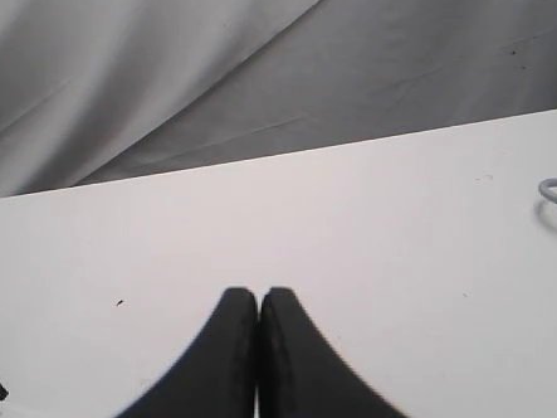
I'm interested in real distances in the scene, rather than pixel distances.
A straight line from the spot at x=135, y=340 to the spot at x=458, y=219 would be 11in long.
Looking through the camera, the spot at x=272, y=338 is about 4in away.
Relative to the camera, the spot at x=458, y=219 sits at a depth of 20in.
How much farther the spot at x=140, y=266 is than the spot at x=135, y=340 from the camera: 4in.
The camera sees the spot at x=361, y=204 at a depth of 23in.
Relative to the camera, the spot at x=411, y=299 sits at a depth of 18in.
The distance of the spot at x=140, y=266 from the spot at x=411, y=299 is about 11in.
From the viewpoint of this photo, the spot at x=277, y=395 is 3in away.
